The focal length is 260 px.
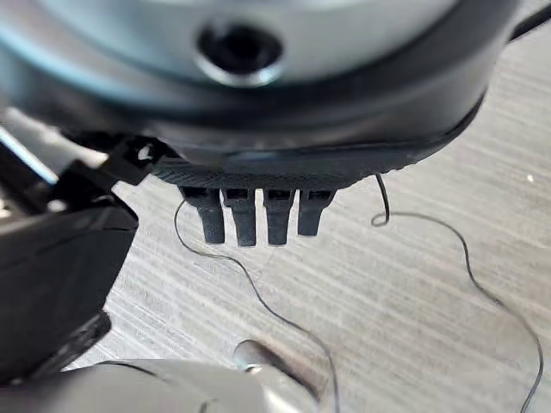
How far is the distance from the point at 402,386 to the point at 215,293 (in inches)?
18.70

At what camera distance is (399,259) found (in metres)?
0.646

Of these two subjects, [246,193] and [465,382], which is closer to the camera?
[246,193]

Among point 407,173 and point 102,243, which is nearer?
point 102,243

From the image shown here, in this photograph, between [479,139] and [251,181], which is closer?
[251,181]

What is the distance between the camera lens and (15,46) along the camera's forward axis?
0.044 meters

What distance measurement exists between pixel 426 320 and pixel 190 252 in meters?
0.604

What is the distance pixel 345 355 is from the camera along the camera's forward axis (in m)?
0.604

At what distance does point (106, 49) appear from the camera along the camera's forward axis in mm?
45

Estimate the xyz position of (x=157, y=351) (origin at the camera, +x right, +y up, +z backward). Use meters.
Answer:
(-0.296, -0.342, -0.653)

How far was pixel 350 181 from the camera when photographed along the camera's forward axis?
3.41 inches

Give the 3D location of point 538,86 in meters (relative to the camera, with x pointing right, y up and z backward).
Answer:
(0.746, 0.366, -0.722)

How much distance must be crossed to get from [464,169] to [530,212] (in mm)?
181

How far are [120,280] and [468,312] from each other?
87.7cm

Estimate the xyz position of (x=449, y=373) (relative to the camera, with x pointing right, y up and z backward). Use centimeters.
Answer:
(38.2, -34.7, -56.7)

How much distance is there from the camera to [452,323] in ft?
1.948

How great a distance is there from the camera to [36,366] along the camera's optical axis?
0.128 m

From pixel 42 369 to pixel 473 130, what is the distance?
3.058 feet

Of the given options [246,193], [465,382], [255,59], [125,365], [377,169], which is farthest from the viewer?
[465,382]

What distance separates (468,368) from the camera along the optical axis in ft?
1.853

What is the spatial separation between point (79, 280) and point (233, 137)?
0.112 m

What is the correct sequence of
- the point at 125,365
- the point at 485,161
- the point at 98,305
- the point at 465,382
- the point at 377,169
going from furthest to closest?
the point at 485,161 > the point at 465,382 > the point at 125,365 > the point at 98,305 > the point at 377,169

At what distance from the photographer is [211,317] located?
25.58 inches
